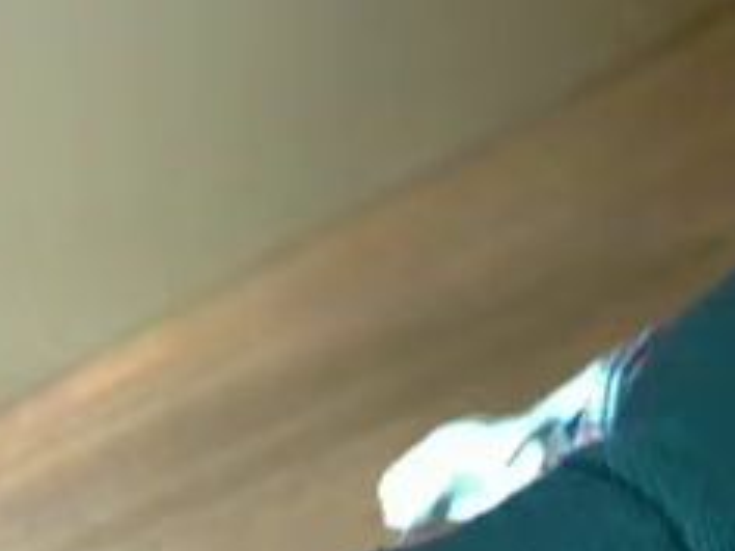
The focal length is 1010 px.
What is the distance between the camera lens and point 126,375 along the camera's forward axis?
1.802ft

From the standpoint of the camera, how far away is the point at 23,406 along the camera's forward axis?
1.819 feet

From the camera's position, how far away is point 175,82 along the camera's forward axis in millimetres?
462

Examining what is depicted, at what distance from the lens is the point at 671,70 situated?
0.576m

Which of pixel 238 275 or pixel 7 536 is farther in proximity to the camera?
pixel 238 275

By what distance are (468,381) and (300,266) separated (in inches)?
4.95

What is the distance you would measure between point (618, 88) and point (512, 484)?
0.259 meters

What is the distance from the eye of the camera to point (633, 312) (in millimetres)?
489

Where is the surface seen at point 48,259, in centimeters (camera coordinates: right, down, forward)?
(-15.9, -0.8, 50.2)

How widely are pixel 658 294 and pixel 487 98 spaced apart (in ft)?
0.480

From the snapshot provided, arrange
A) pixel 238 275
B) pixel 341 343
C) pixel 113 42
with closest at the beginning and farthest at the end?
pixel 113 42
pixel 341 343
pixel 238 275

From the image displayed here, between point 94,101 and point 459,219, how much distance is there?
206 mm

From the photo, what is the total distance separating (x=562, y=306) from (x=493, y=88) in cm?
13.2

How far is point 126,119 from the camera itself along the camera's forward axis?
1.522 feet

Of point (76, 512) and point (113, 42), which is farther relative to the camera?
point (76, 512)

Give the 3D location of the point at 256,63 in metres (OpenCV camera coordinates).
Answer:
(-0.052, -0.099, 0.473)

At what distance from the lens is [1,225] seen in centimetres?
47.4

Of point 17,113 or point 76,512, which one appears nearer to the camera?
point 17,113

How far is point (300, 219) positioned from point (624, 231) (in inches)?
6.82

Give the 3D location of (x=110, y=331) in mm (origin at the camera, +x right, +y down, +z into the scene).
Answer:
(-142, 31, 555)

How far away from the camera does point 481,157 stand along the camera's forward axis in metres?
0.575

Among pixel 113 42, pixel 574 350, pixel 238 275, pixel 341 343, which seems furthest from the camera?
pixel 238 275

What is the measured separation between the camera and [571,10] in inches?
21.23
